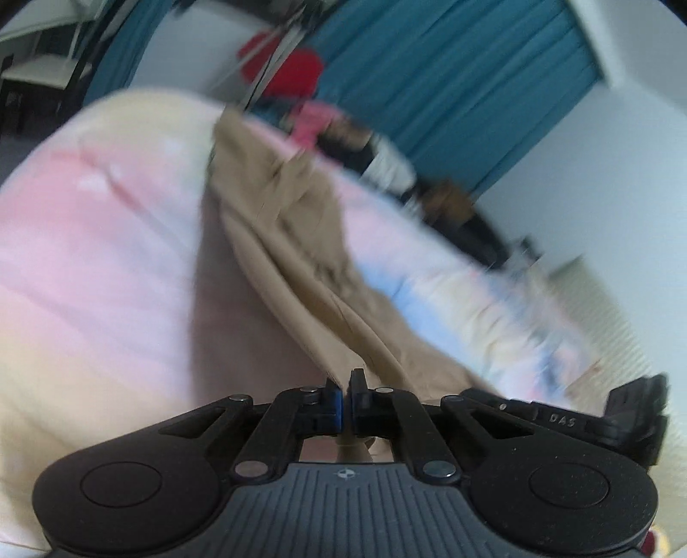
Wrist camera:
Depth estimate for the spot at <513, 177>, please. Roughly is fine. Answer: about 195 cm
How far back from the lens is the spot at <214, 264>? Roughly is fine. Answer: about 33 cm
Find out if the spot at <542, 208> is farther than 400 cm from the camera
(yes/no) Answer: no
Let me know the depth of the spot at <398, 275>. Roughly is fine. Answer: about 65 cm
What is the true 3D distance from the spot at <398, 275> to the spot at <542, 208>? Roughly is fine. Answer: about 168 cm
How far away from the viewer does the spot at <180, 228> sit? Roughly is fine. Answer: about 33 cm
